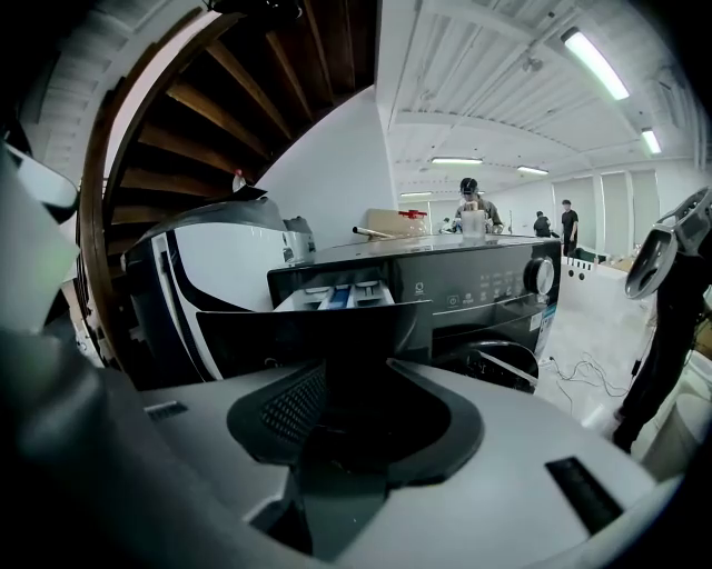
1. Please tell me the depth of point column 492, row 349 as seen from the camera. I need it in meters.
Approx. 0.213 m
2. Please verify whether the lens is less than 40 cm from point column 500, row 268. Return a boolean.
True
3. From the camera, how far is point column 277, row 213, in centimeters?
Approx. 61.3 cm
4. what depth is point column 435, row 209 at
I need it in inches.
Approx. 234.0 in
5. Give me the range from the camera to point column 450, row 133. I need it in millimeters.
Approx. 2170 mm
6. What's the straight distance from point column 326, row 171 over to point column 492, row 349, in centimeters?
Approx. 177.8 cm
